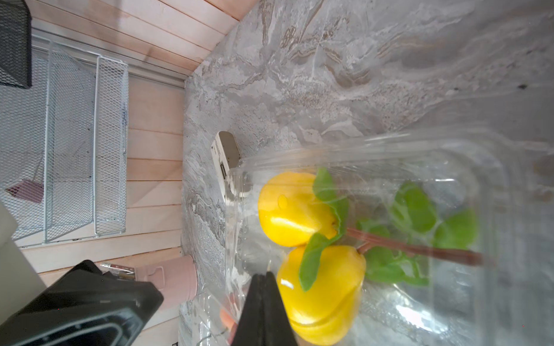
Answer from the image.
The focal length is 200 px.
range the spot at pixel (252, 308) to the pink cup at (176, 279) - 43.1 centimetres
range the spot at pixel (490, 57) to the spot at pixel (318, 56) - 11.9 centimetres
range the spot at pixel (279, 134) to the spot at pixel (382, 18) - 12.9 centimetres
range the spot at pixel (223, 170) to the spot at pixel (72, 95) - 34.8 centimetres
depth reading for the spot at pixel (223, 170) - 28.5 centimetres
the pink cup at (176, 279) depth value - 41.0 centimetres
d_depth(the spot at pixel (279, 134), the spot at pixel (252, 308)) - 16.3 centimetres
the spot at pixel (382, 18) depth value - 15.0 centimetres
